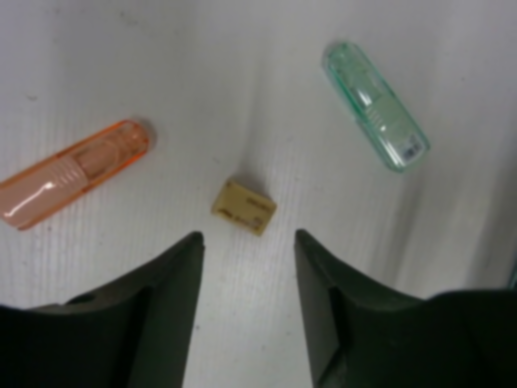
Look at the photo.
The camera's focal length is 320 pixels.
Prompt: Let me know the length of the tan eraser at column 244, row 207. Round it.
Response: 0.03 m.

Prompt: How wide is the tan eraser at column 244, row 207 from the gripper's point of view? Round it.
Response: 0.02 m.

